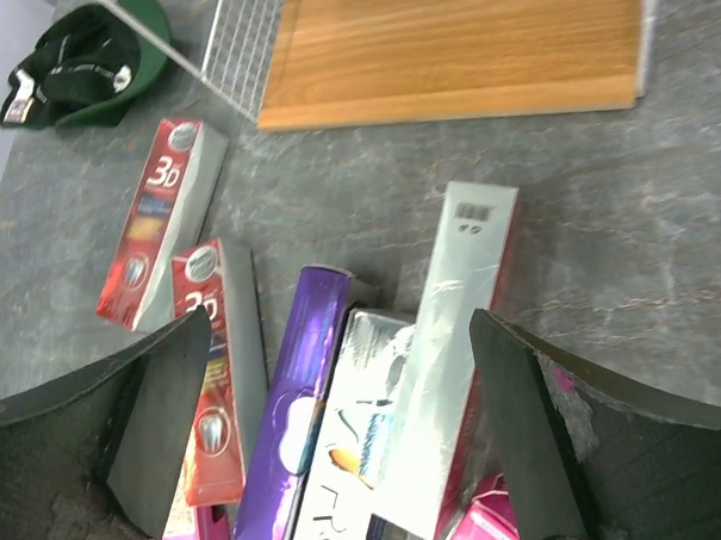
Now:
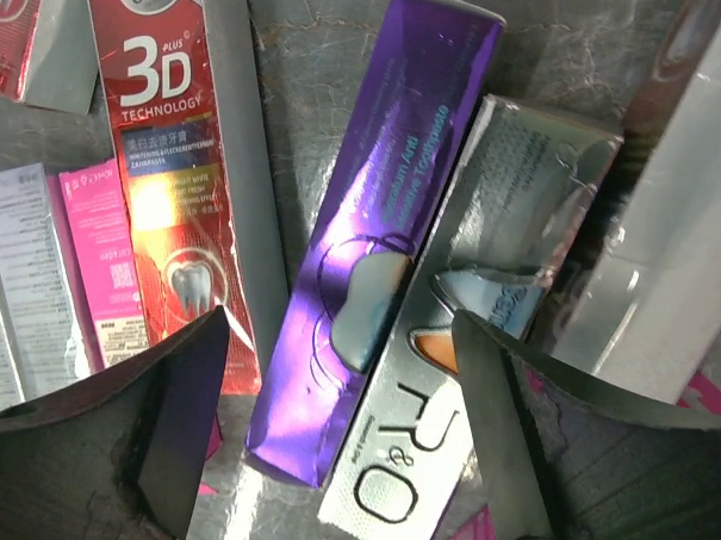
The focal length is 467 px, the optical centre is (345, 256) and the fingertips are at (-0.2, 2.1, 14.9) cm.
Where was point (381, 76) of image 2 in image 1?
[299, 305]
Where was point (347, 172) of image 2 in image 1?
[285, 355]
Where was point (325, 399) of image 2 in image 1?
[278, 498]
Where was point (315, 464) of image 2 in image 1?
out of view
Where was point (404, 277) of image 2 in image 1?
[319, 412]
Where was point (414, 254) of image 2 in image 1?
[320, 398]
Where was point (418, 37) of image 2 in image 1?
[313, 285]
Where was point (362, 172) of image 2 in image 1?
[291, 354]
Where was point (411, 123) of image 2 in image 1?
[313, 327]
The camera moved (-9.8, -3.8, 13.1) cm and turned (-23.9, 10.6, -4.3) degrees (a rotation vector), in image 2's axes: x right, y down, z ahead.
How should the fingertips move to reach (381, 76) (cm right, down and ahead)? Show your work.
Same point in image 1: (299, 305)
Lens distortion: small
With the camera's turn undone = (299, 305) rotated by (23.9, -10.6, 4.3) degrees = (207, 95)
Parallax in x = 207 - 381 = -174 px
Pixels from centre = 207 - 345 = -138 px
Depth = (focal length * move right - pixels from centre * move ahead) / parallax = (467 * (-9.8) - (-138) * 13.1) / (-174) = (-4576.6 - (-1807.8)) / (-174) = -2768.8 / (-174) = 15.9 cm
Right of the camera = (x - centre x) * depth / focal length = (381 - 345) * 15.9 / 467 = 1.2 cm
Down from the camera = (y - centre y) * depth / focal length = (76 - 256) * 15.9 / 467 = -6.1 cm
Offset = (right, down, depth) - fingertips = (1.2, -6.1, 15.9) - (-0.2, 2.1, 14.9) = (1.4, -8.2, 1.0) cm
Between the fingers? no
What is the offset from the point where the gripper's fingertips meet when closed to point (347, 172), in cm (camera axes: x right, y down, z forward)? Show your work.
Same point in image 1: (285, 355)
Lens distortion: small
With the camera's turn undone = (285, 355) rotated by (23.9, -10.6, 4.3) degrees = (192, 148)
Parallax in x = 192 - 347 = -155 px
Pixels from centre = 192 - 345 = -153 px
Depth = (focal length * move right - pixels from centre * move ahead) / parallax = (467 * (-9.8) - (-153) * 13.1) / (-155) = (-4576.6 - (-2004.3)) / (-155) = -2572.3 / (-155) = 16.6 cm
Right of the camera = (x - centre x) * depth / focal length = (347 - 345) * 16.6 / 467 = 0.1 cm
Down from the camera = (y - centre y) * depth / focal length = (172 - 256) * 16.6 / 467 = -3.0 cm
Offset = (right, down, depth) - fingertips = (0.1, -3.0, 16.6) - (-0.2, 2.1, 14.9) = (0.3, -5.1, 1.7) cm
Between the fingers? no
